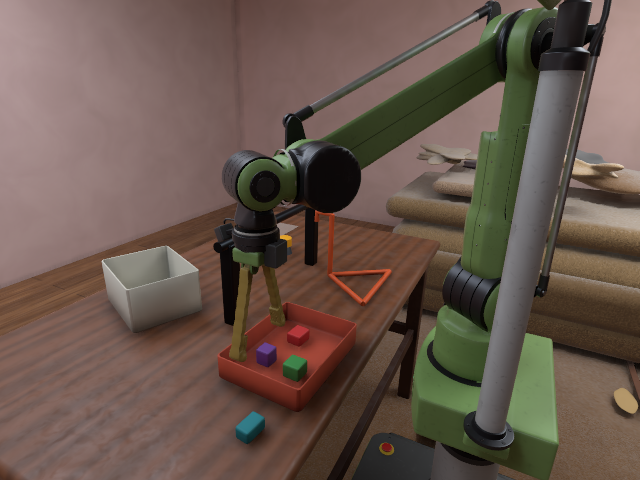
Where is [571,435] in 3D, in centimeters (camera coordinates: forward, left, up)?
(166.8, -104.5, -81.2)

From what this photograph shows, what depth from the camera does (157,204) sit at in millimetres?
3836

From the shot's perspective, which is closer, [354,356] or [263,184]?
[263,184]

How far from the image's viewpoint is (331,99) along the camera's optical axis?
65.5 cm

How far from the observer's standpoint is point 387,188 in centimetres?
412.9

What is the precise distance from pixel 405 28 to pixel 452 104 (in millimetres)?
3367

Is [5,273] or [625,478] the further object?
[5,273]

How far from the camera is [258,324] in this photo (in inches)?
36.41

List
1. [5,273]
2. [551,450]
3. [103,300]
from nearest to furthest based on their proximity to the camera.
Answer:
[551,450], [103,300], [5,273]

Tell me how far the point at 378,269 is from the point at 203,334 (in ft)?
2.04

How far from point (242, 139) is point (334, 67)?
1409 mm

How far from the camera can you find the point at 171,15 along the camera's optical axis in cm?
358.8

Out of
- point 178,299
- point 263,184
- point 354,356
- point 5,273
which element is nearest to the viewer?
point 263,184

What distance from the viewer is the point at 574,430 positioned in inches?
66.67

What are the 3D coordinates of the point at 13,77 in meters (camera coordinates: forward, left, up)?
(2.597, 1.982, 1.051)

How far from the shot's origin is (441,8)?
3.42 meters

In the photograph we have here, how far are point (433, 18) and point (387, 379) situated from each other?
10.656ft

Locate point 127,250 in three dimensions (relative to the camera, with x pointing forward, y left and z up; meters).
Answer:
(3.437, 1.648, -0.090)

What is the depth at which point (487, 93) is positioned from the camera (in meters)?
3.46

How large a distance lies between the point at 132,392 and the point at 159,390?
0.166 ft

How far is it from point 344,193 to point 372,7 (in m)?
3.73

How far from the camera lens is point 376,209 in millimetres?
4256

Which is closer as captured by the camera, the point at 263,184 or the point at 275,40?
the point at 263,184
